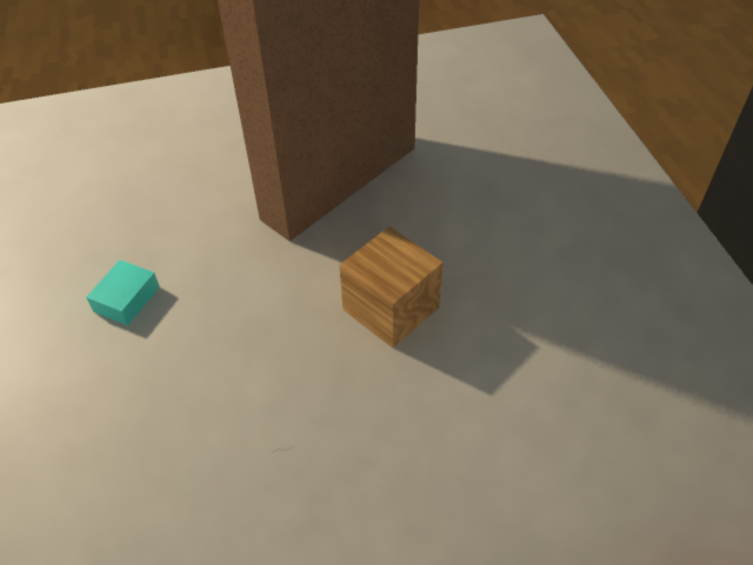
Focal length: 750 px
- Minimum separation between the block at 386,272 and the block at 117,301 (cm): 12
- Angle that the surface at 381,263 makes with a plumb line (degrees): 90
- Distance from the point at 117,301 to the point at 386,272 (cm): 17
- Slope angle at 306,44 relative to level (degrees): 90
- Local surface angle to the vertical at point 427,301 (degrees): 0
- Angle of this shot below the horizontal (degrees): 50
